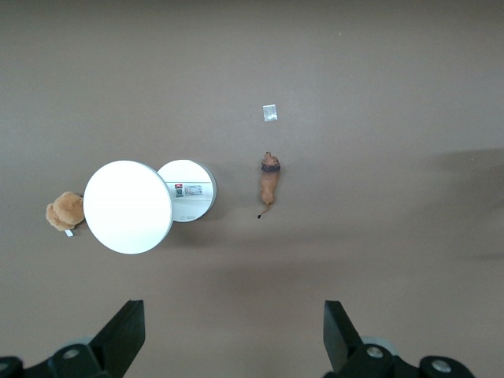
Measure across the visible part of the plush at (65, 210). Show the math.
True span ≈ 5.9 cm
Edges: (57, 199), (76, 224)
Span in the image = √((76 − 57)² + (224 − 199)²) = 31 px
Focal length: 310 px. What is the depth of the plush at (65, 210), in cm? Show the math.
Distance from the camera = focal length × true span / span in the image = 310 × 5.9 / 31 = 59.0 cm
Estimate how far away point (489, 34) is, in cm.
55.0
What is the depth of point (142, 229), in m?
0.375
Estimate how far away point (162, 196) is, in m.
0.369
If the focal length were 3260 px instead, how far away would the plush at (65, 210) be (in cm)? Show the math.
Distance from the camera = focal length × true span / span in the image = 3260 × 5.9 / 31 = 620.5 cm
